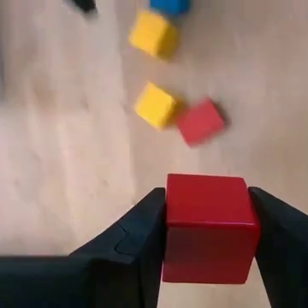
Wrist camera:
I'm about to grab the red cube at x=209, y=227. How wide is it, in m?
0.029m
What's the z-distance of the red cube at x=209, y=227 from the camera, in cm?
The camera is 8.5cm from the red cube at x=209, y=227.
